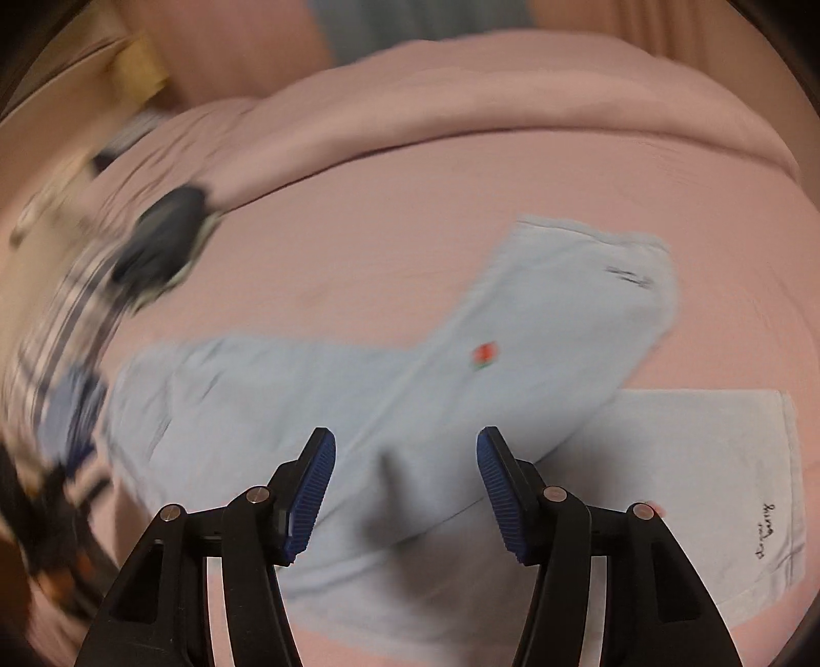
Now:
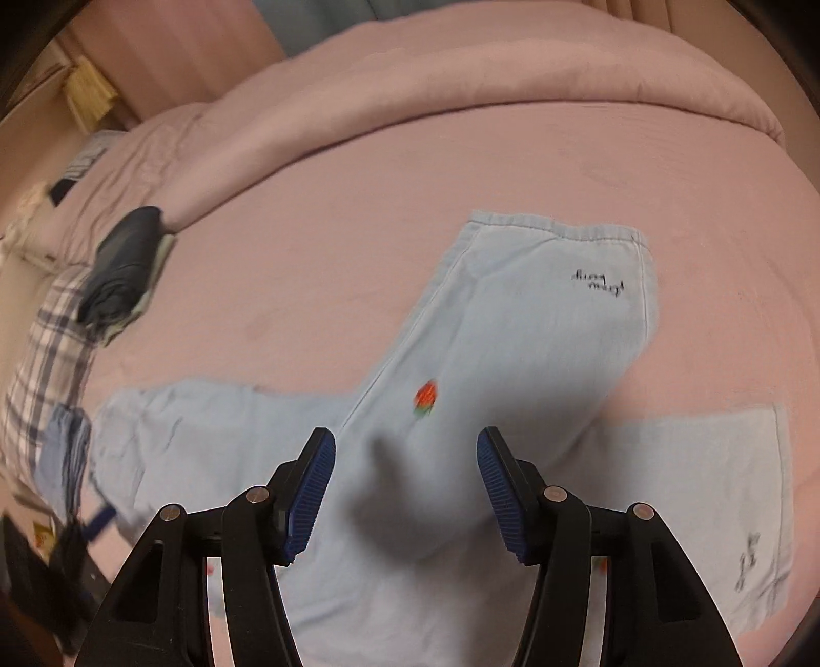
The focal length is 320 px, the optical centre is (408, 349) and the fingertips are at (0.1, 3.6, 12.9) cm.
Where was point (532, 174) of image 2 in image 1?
[573, 189]
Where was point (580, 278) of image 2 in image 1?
[613, 272]
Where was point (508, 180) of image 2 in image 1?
[552, 192]
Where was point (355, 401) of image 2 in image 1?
[415, 357]
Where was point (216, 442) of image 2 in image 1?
[260, 394]
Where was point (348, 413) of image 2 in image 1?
[409, 366]
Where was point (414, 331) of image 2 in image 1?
[471, 305]
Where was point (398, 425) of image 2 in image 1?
[457, 376]
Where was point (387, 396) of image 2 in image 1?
[446, 354]
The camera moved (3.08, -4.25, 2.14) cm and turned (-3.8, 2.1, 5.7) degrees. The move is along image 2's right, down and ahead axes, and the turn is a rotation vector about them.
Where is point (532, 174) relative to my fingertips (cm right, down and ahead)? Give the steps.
In image 1: (573, 189)
Lens distortion: too large to triangulate
Estimated depth ≈ 24.7 cm
Right of the camera ≈ 11.5 cm
Down from the camera ≈ -16.1 cm
Offset = (right, down, depth) − fingertips = (11.5, -16.1, 24.7) − (0.1, 3.6, 12.9) = (11.4, -19.7, 11.8) cm
Is that point where the fingertips would close? no
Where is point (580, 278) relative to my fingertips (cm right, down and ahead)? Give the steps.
In image 1: (613, 272)
Lens distortion: too large to triangulate
Estimated depth ≈ 19.0 cm
Right of the camera ≈ 11.7 cm
Down from the camera ≈ -4.8 cm
Offset = (right, down, depth) − fingertips = (11.7, -4.8, 19.0) − (0.1, 3.6, 12.9) = (11.6, -8.4, 6.1) cm
Is that point where the fingertips would close? no
